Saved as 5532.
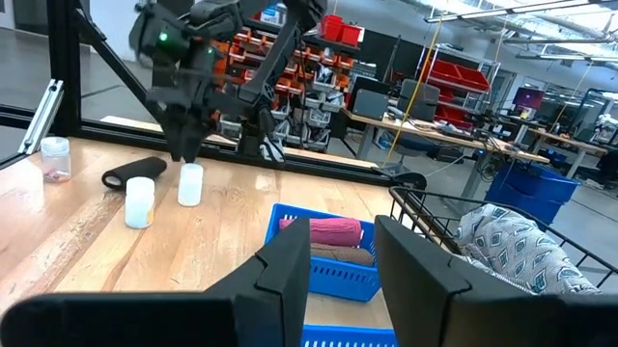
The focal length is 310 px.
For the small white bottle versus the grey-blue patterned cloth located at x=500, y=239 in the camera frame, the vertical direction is up.
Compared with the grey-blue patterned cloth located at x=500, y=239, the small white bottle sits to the left in the photo.
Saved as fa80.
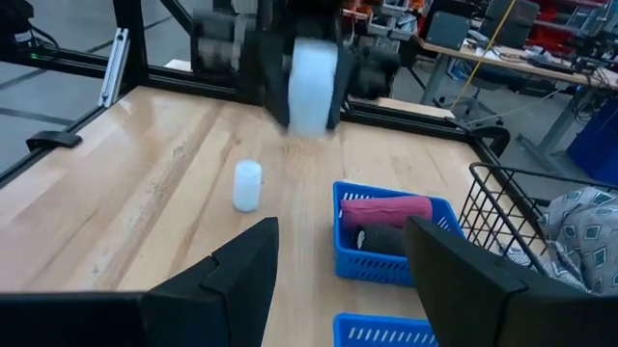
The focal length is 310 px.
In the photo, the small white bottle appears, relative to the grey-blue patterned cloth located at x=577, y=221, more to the left.
